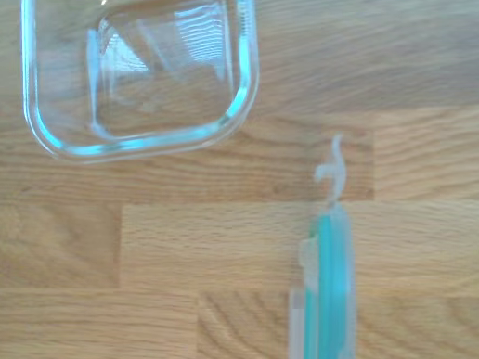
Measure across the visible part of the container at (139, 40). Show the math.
Actual size ≈ 15.8 cm
Edge pixels: (22, 57), (257, 57)
Size in pixels = 257 - 22 = 235 px
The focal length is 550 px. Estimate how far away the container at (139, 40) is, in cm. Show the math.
Distance from the camera = focal length * actual size / size in pixels = 550 * 15.8 / 235 = 37.0 cm
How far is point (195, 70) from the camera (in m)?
0.343
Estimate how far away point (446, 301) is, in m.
0.293
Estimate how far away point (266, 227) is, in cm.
31.9
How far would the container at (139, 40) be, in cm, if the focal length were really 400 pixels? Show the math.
Distance from the camera = focal length * actual size / size in pixels = 400 * 15.8 / 235 = 26.9 cm
